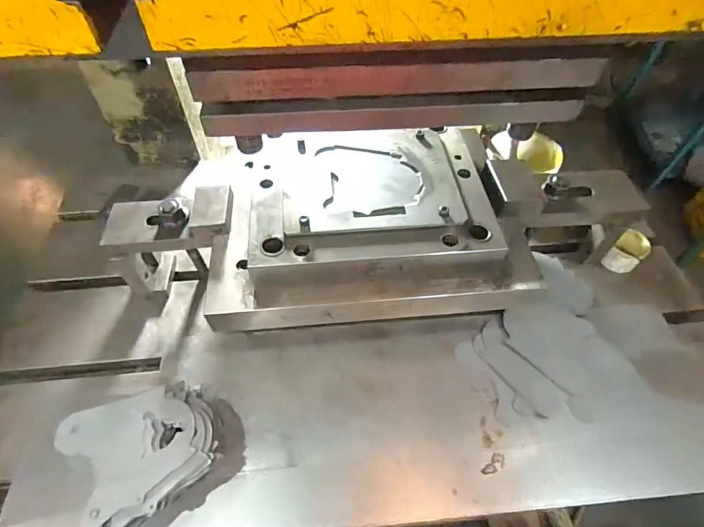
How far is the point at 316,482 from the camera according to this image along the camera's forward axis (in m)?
0.532

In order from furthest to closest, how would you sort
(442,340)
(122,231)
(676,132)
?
(676,132)
(442,340)
(122,231)

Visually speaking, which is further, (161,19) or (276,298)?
(276,298)

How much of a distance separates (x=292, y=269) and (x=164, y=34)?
0.326 m

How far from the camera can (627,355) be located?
642 mm

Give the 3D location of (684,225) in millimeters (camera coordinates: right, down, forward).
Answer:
(1777, -203, 2200)

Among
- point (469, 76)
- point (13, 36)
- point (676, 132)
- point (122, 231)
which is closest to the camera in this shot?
point (13, 36)

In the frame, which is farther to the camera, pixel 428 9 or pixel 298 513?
pixel 298 513

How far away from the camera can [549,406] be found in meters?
0.574

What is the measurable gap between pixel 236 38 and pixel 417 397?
1.701ft

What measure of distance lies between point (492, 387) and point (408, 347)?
0.432ft

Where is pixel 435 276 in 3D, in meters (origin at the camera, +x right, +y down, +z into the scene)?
(0.107, 0.016, 0.526)

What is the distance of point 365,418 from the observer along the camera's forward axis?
1.886 ft

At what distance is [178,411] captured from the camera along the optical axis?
49.6 centimetres

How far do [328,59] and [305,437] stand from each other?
1.542 ft

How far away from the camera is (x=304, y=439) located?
22.03 inches

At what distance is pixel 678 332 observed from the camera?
0.662 meters

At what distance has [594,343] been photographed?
636 millimetres

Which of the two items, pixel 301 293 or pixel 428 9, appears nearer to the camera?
pixel 428 9

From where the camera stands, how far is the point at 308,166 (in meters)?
0.584

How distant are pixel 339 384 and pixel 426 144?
0.376m

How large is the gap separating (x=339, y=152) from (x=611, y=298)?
514mm

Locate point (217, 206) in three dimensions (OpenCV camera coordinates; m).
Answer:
(-0.188, -0.080, 0.574)
